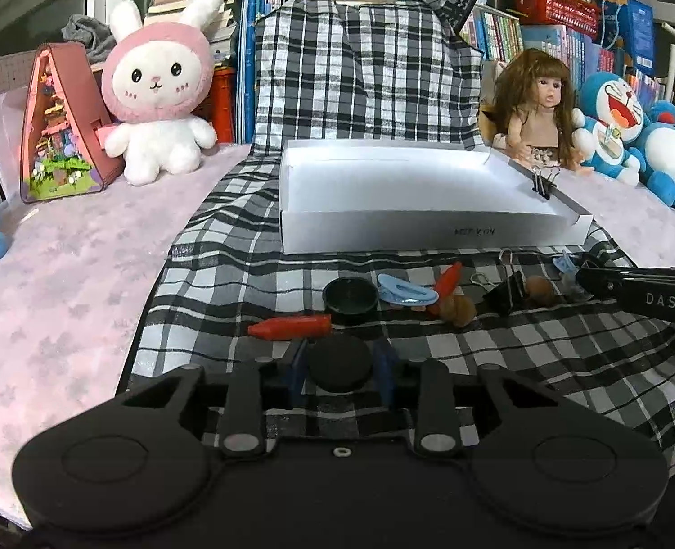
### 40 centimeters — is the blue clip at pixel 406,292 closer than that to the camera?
yes

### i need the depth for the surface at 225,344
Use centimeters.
17.8

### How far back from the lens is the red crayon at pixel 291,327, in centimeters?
18.1

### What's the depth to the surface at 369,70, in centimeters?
48.1

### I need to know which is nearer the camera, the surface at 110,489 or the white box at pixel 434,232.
surface at 110,489

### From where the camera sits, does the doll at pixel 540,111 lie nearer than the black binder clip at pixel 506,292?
no

